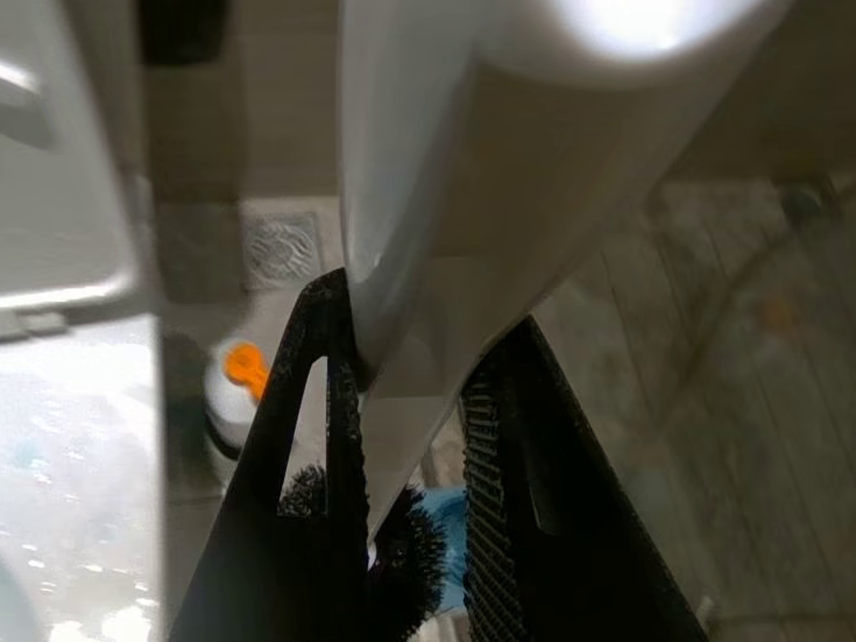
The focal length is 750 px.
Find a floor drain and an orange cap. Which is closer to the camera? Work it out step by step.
Floor drain: pixel (281, 239), depth ~ 93.6 cm
Orange cap: pixel (245, 371), depth ~ 58.5 cm
Compare the depths: 58.5 < 93.6
Answer: orange cap
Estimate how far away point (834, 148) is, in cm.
100.5
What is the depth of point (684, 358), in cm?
94.3
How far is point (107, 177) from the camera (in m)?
0.31
